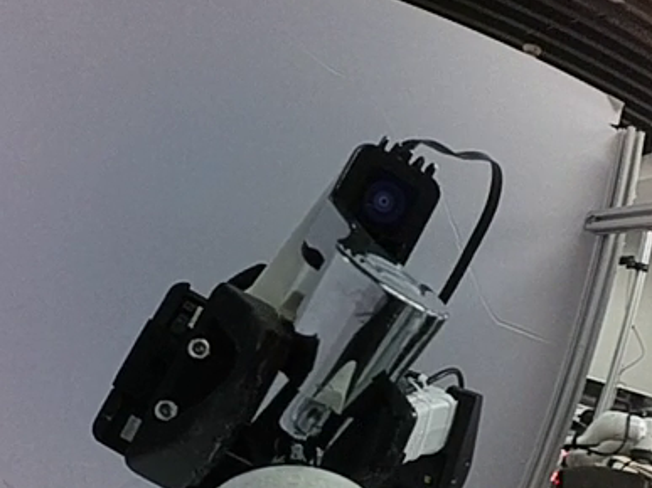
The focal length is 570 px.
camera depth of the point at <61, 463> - 70.5 centimeters
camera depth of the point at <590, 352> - 80.8 centimeters
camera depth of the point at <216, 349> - 16.6 centimeters
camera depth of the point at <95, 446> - 71.4 centimeters
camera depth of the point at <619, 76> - 271.8 centimeters
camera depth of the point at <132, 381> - 17.9 centimeters
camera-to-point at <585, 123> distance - 84.2 centimeters
